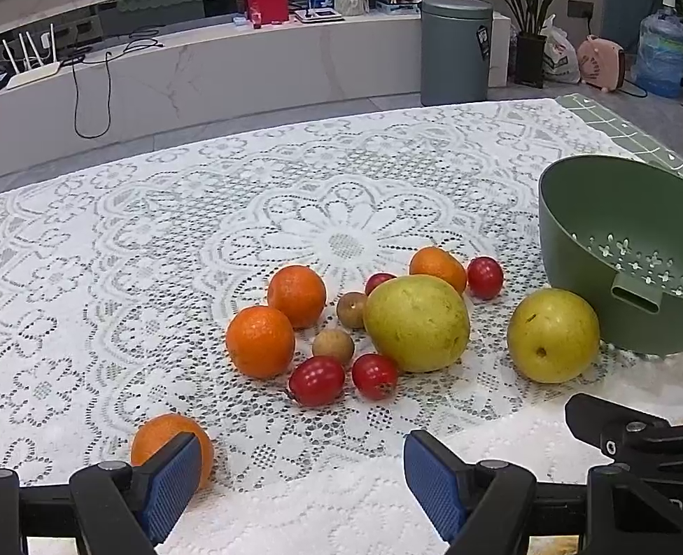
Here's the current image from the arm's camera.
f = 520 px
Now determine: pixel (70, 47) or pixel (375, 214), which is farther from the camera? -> Farther: pixel (70, 47)
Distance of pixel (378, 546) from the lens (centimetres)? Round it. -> It's roughly 25 cm from the lens.
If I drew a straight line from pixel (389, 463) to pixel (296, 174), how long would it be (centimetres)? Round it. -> Somewhere around 36 cm.
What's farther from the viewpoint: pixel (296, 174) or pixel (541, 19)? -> Farther: pixel (541, 19)
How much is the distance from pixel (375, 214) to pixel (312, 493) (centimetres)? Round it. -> It comes to 29 cm.
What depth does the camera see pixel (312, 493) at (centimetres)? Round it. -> Approximately 28 cm.
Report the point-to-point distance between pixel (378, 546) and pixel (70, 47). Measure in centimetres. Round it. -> I'd say 200 cm.
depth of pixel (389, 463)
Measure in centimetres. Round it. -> Looks like 29 cm.
